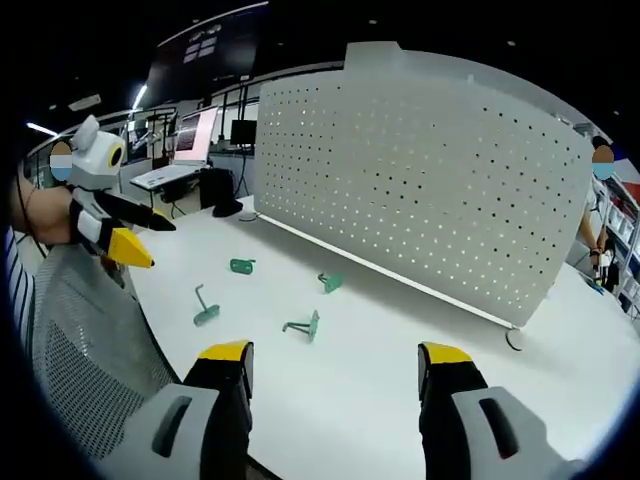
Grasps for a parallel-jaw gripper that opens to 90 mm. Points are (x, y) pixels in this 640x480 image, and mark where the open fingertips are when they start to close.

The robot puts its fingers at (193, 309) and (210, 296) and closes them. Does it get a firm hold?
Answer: Yes

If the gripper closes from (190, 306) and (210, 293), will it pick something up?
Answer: Yes

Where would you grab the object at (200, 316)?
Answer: [[193, 291], [217, 317]]

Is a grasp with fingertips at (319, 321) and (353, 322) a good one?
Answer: No

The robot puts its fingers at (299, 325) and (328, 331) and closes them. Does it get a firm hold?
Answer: Yes

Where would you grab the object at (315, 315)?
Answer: [[302, 325], [325, 330]]

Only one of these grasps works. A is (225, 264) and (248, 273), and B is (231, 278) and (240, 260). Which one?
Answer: B

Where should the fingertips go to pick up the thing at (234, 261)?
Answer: [[221, 267], [264, 270]]

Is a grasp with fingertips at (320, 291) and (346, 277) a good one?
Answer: Yes

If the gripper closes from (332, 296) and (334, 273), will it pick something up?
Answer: No

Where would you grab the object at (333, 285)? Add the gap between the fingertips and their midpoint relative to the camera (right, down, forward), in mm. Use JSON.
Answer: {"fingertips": [[315, 280], [351, 288]], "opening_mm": 61, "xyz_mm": [2, 65, 349]}

